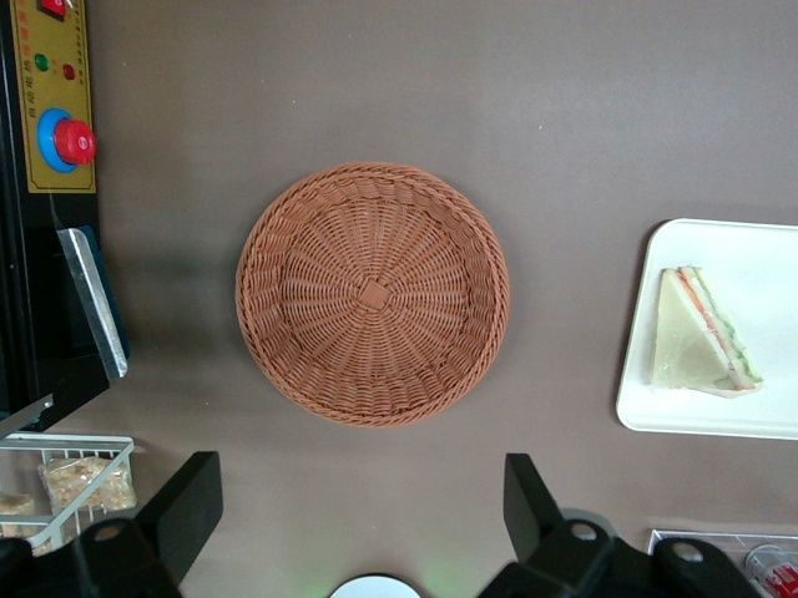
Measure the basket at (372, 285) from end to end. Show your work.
Actual size: about 29.0 cm
Opposite edges: (236, 295), (508, 295)
Size in pixels = 508 - 236 = 272 px
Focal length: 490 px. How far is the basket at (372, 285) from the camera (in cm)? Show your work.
Depth = focal length * actual size / size in pixels = 490 * 29.0 / 272 = 52.2 cm
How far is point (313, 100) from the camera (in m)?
0.513
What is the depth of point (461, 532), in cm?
65.8
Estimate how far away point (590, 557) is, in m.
0.096
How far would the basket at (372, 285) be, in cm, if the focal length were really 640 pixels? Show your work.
Depth = focal length * actual size / size in pixels = 640 * 29.0 / 272 = 68.2 cm
